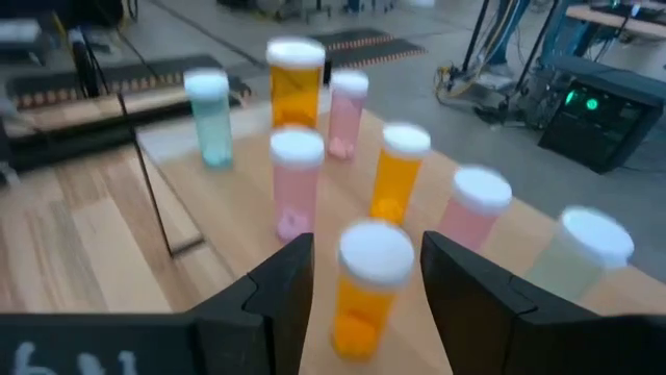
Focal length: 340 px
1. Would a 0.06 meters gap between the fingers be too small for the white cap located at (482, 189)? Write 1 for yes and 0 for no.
0
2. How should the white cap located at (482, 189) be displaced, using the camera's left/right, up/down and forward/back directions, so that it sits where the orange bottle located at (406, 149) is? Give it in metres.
0.028 meters to the left / 0.021 meters up / 0.028 meters forward
